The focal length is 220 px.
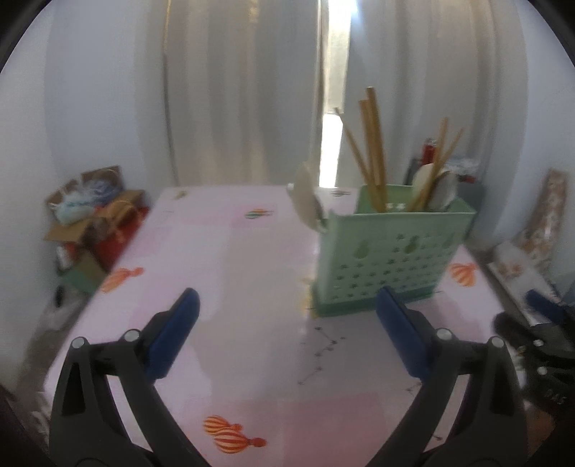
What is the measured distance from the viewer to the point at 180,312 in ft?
0.296

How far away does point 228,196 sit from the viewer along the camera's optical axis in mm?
546

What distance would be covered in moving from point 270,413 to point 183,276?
0.248m

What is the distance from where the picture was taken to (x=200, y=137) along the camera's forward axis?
1104mm

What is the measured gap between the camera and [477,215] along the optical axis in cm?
106.0

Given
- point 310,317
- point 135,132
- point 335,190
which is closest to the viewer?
point 310,317

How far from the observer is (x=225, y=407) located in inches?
6.91

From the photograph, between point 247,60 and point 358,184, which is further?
point 358,184

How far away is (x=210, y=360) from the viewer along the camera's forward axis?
223 millimetres

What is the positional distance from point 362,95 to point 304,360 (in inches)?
45.72

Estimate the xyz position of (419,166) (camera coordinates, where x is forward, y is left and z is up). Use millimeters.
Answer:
(991, -694, 332)

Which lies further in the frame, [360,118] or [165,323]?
[360,118]

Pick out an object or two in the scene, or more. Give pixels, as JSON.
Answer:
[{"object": "caddy", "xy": [392, 252]}]

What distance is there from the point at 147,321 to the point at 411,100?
4.264 feet

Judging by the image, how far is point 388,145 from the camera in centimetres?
108.6

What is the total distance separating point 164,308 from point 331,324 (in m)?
0.241

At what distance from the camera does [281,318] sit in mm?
279

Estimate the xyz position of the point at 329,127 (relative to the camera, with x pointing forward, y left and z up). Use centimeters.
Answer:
(107.8, -21.7, 54.2)
